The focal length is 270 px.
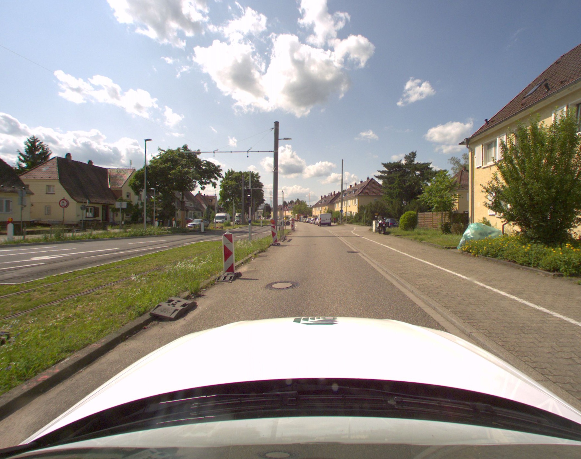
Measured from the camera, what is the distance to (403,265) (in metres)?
8.04

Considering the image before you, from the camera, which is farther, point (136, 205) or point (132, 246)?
point (136, 205)

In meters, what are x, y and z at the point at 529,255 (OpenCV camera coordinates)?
(6.71, 0.71, 7.03)

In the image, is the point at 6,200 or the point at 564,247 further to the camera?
the point at 6,200

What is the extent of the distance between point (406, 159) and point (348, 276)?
54.8 metres

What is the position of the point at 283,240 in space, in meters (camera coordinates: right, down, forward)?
(-0.40, 0.77, 18.97)

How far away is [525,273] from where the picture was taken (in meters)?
6.44

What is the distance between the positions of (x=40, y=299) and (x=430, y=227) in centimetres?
2230

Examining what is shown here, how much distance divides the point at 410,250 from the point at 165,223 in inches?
1696

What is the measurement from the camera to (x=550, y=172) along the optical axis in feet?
23.5

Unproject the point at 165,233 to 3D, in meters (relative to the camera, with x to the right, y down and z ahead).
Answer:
(-11.81, 0.31, 26.78)

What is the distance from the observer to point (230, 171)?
62813 mm

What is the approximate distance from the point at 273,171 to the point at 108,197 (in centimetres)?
3170

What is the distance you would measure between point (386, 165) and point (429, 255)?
156ft

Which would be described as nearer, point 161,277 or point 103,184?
point 161,277

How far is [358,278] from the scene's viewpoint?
6582 mm

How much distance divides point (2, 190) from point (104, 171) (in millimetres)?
19517

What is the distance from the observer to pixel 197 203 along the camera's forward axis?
7927 centimetres

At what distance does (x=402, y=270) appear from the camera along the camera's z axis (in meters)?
7.27

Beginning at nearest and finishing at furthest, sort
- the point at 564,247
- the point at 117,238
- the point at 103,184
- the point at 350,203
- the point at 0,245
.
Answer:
the point at 564,247 < the point at 0,245 < the point at 117,238 < the point at 103,184 < the point at 350,203

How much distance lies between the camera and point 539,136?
24.1 feet

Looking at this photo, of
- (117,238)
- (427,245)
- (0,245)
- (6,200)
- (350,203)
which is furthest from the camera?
(350,203)

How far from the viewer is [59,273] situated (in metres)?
8.87
